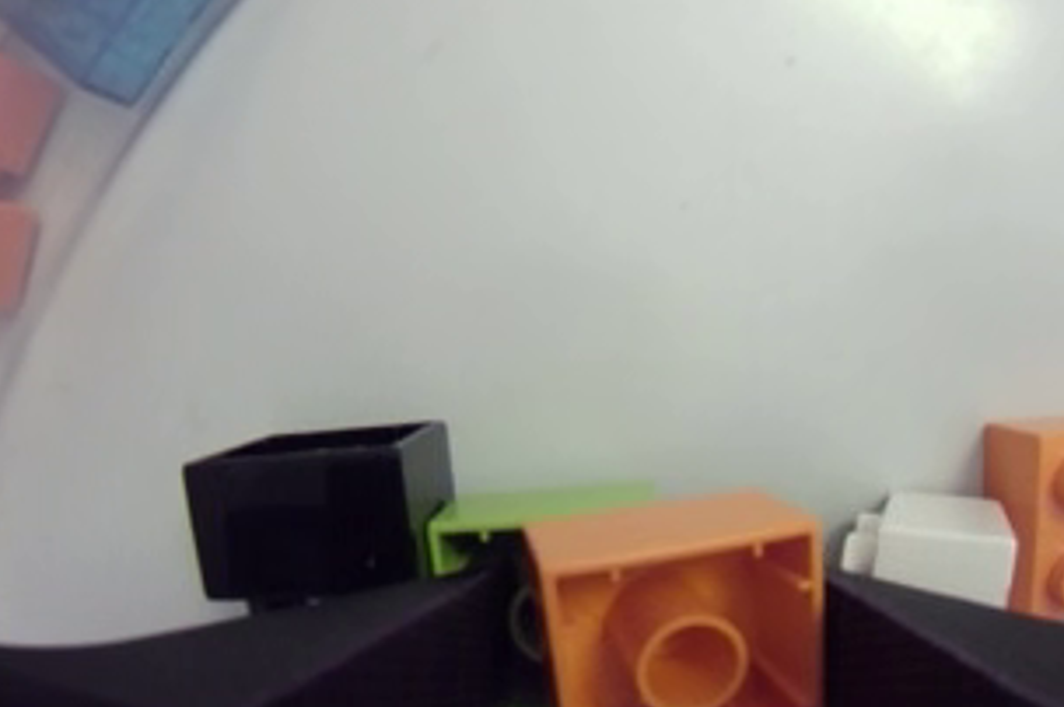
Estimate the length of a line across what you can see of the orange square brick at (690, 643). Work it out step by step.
Real size ≈ 3.1 cm
Endpoints: (555, 667), (821, 620)
Size in the image = sqrt((821 - 555)^2 + (667 - 620)^2) = 270 px
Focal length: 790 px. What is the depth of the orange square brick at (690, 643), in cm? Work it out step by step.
Depth = focal length * real size / size in the image = 790 * 3.1 / 270 = 9.1 cm
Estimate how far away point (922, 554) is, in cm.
10.1
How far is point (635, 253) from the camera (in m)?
0.12
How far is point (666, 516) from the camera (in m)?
0.10
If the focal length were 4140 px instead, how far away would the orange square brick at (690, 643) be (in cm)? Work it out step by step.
Depth = focal length * real size / size in the image = 4140 * 3.1 / 270 = 47.5 cm
